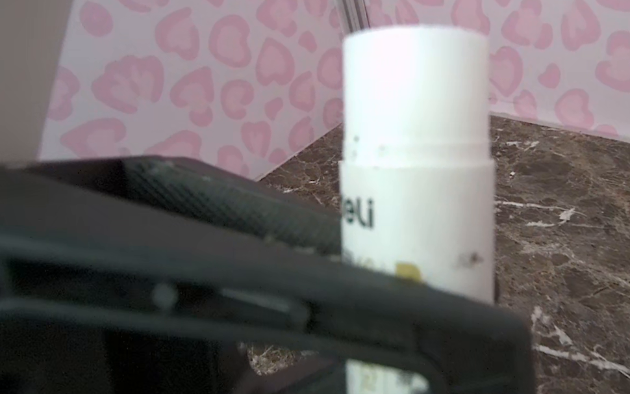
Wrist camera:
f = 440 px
Query: hey which is further back, the spot at (625, 115) or the spot at (129, 73)
(1) the spot at (129, 73)
(2) the spot at (625, 115)
Result: (1) the spot at (129, 73)
Query: In this image, is the spot at (138, 177) over 20 centimeters away from the camera?
(1) Yes
(2) No
Result: (2) No
Query: For the spot at (567, 44) and the spot at (404, 189), whose distance to the camera is larger?
(1) the spot at (404, 189)
(2) the spot at (567, 44)
Result: (2) the spot at (567, 44)
Query: Q: distance between the spot at (567, 44) and the spot at (129, 73)?
(1) 121 centimeters
(2) 58 centimeters
Result: (2) 58 centimeters
Query: depth from camera for the spot at (570, 118)
(1) 204 centimeters
(2) 56 centimeters
(3) 107 centimeters
Result: (2) 56 centimeters
